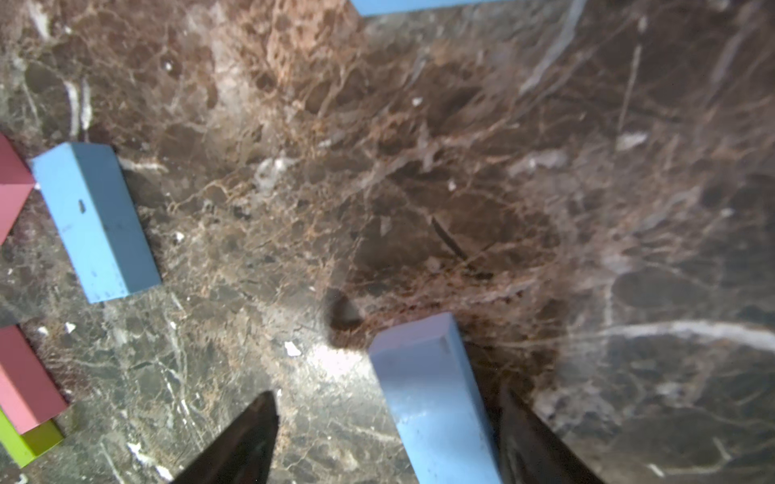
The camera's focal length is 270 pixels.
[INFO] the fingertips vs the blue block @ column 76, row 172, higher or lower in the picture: lower
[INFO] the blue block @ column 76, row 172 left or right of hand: left
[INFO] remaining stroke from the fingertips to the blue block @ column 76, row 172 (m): 0.04
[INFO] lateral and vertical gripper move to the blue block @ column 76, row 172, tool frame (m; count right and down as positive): -0.12, -0.07
